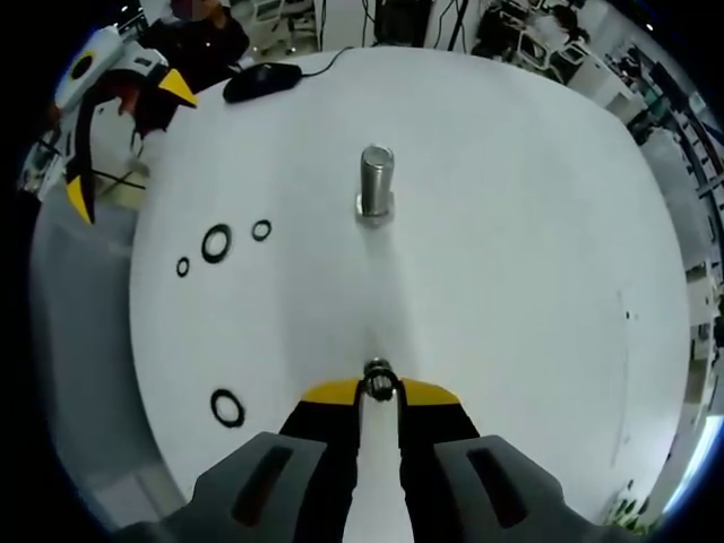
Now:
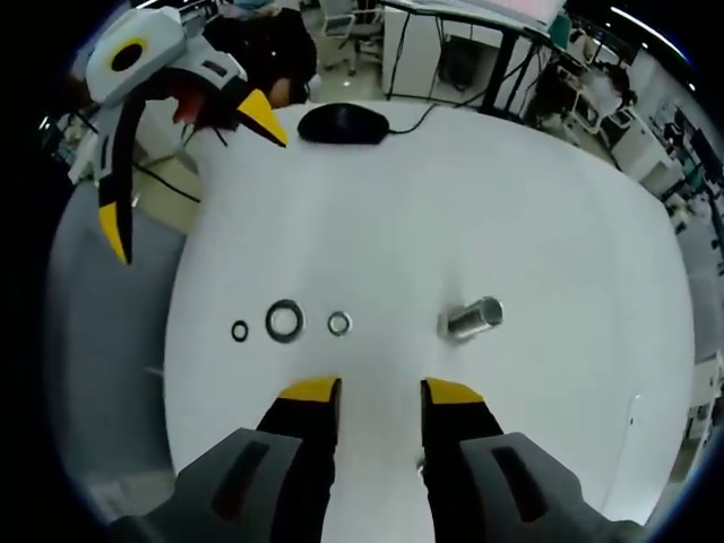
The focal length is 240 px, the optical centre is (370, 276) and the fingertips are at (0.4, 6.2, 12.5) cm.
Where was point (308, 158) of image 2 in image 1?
[230, 116]
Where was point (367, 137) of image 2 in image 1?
[281, 85]
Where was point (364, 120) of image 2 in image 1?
[278, 72]
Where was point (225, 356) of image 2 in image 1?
[175, 296]
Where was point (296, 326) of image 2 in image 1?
[226, 243]
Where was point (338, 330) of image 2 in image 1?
[261, 235]
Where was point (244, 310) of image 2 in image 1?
[185, 247]
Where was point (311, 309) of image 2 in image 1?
[237, 224]
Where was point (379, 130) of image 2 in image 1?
[293, 77]
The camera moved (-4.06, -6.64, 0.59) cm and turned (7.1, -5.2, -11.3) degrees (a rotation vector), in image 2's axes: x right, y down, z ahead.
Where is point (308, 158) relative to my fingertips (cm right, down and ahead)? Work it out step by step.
Same point in image 1: (230, 116)
Lens distortion: too large to triangulate
Depth by eye ≈ 24.5 cm
Right of the camera ≈ -7.2 cm
Down from the camera ≈ -13.4 cm
Offset = (right, down, depth) - fingertips = (-7.2, -13.4, 24.5) - (0.4, 6.2, 12.5) = (-7.6, -19.6, 12.0) cm
Would the fingertips close on that exact spot? no
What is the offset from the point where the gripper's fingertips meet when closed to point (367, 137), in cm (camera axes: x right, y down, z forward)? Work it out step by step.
Same point in image 1: (281, 85)
Lens distortion: too large to triangulate
Depth by eye ≈ 24.2 cm
Right of the camera ≈ -0.4 cm
Down from the camera ≈ -15.9 cm
Offset = (right, down, depth) - fingertips = (-0.4, -15.9, 24.2) - (0.4, 6.2, 12.5) = (-0.8, -22.1, 11.7) cm
Would the fingertips close on that exact spot? no
